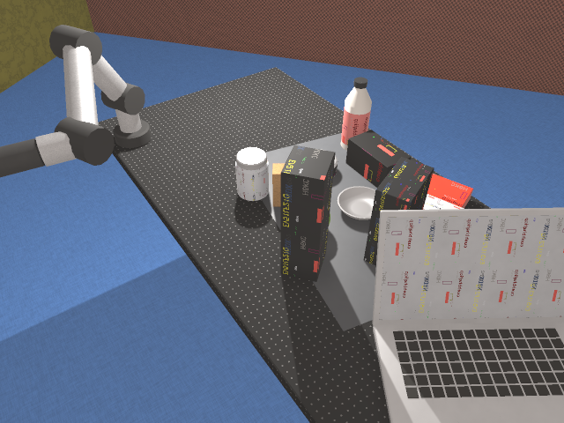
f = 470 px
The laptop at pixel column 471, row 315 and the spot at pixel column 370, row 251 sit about 20 centimeters from each other.
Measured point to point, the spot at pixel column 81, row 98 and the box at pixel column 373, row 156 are 58 centimeters apart.
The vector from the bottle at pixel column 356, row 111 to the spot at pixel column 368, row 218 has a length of 27 centimeters.
